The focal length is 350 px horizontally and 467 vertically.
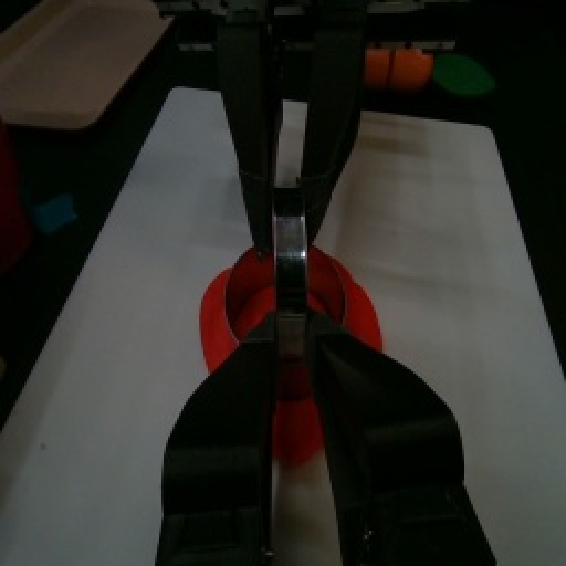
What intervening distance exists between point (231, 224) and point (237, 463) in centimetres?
12.9

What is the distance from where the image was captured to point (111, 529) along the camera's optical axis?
12.0 cm

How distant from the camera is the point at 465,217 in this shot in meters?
0.194

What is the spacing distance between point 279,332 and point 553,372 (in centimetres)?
12.7

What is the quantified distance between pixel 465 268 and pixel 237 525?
0.510ft

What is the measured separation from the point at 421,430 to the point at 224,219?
0.139m

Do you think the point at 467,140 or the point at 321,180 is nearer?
the point at 321,180

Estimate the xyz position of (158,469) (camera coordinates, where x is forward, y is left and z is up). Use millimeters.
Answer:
(131, 49, -52)

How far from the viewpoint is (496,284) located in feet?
0.570

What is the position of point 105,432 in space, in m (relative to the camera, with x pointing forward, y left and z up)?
(0.134, 0.071, -0.043)

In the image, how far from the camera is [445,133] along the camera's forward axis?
227 millimetres

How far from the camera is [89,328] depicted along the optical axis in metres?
0.155

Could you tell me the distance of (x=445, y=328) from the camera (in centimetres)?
16.2

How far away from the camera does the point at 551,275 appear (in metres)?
0.180

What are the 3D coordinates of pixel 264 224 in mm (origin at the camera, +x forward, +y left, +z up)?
(146, 9, 20)

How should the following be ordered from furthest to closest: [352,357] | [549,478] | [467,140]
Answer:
1. [467,140]
2. [549,478]
3. [352,357]

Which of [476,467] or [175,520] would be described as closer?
[175,520]

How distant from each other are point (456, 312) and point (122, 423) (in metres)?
0.153

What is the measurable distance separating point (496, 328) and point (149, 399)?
15.8 cm

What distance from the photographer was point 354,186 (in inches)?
7.99

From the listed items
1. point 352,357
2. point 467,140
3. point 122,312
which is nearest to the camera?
point 352,357

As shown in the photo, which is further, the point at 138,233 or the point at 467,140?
the point at 467,140

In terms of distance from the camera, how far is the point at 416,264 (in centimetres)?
17.9
